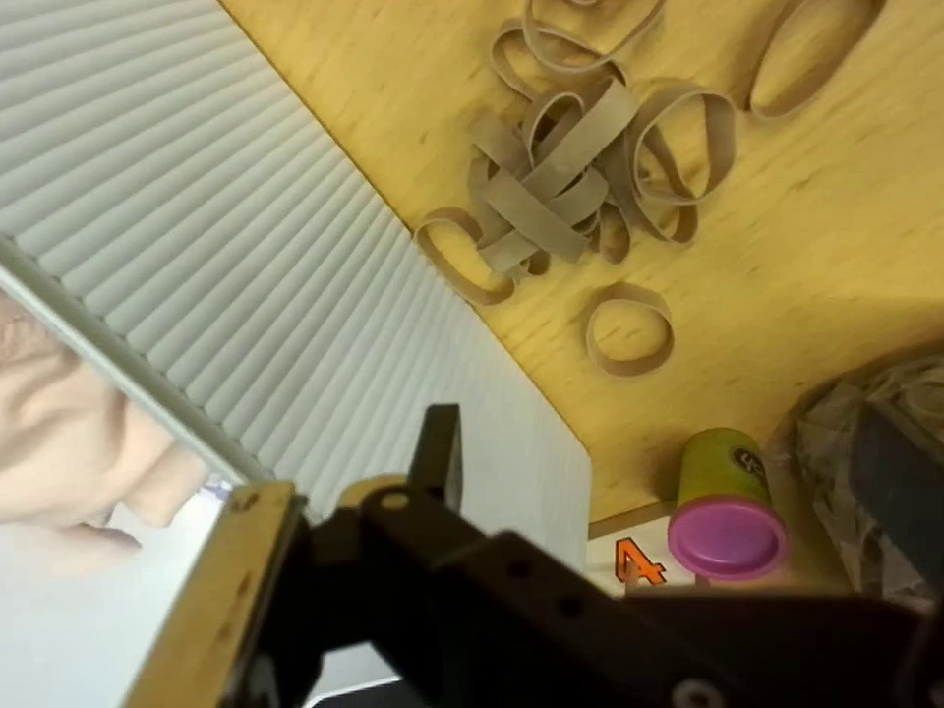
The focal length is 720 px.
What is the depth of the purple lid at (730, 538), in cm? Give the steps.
Real size ≈ 5.1 cm
Opposite edges: (668, 538), (786, 538)
Apparent size = 786 − 668 = 118 px
Distance from the camera = focal length × real size ÷ apparent size = 720 × 5.1 ÷ 118 = 31.1 cm
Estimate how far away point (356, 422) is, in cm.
23.6
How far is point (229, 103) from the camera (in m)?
0.248
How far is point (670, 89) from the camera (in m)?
0.259
